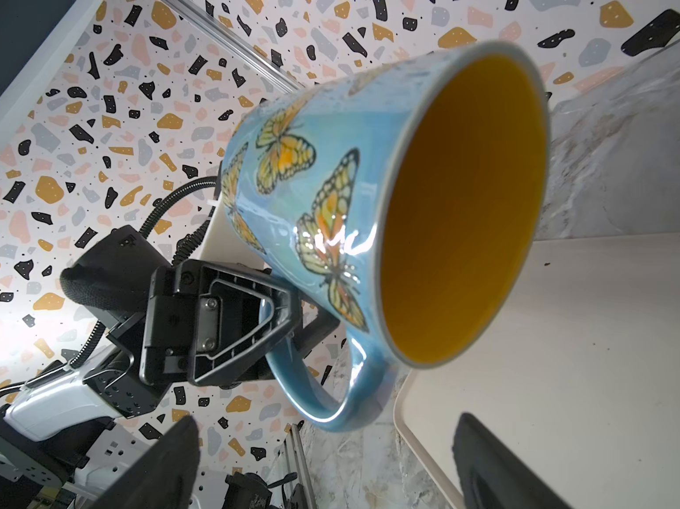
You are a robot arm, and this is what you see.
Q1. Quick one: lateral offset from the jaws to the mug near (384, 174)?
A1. 0.011 metres to the right.

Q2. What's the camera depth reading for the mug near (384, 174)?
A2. 0.060 metres.

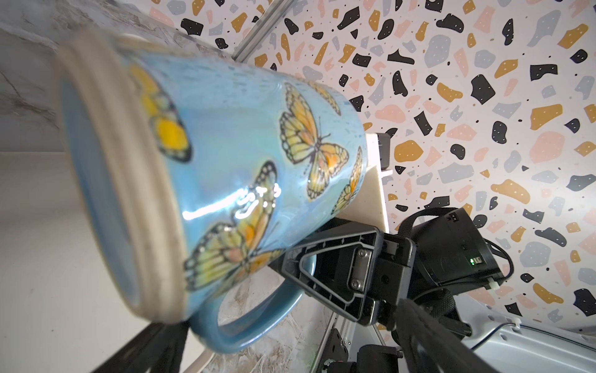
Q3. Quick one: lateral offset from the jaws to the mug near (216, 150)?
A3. 0.020 metres to the left.

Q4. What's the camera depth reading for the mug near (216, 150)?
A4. 0.052 metres.

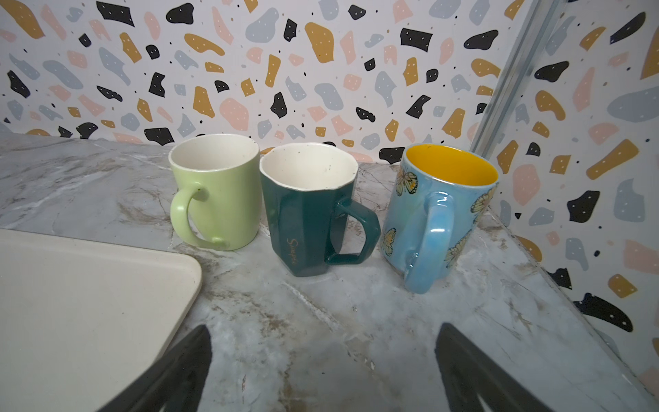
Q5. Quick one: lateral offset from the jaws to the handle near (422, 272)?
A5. 0.076 metres to the right.

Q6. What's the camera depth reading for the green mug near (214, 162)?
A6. 0.258 metres.

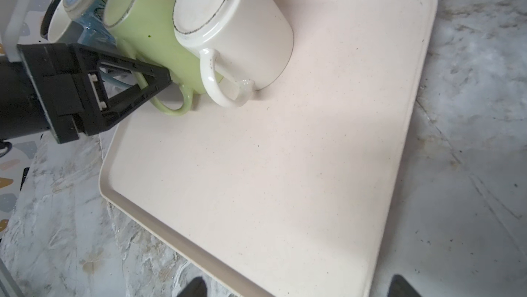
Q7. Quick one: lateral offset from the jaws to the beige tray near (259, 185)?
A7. 0.036 metres to the left.

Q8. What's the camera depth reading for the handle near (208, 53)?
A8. 0.196 metres.

